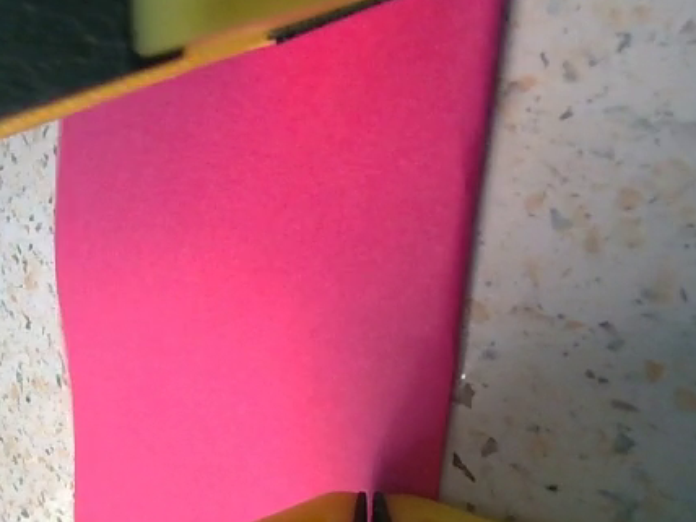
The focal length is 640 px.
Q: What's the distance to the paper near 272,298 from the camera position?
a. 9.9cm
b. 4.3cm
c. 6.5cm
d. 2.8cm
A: a
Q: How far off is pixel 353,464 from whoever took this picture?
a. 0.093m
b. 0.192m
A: a
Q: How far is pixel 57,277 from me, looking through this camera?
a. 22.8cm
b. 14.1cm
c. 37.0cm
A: b
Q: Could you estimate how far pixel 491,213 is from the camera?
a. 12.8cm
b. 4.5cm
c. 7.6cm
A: c
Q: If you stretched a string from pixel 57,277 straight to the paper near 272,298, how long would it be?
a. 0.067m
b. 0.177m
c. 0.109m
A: a
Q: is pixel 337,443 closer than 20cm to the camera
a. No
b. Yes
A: b
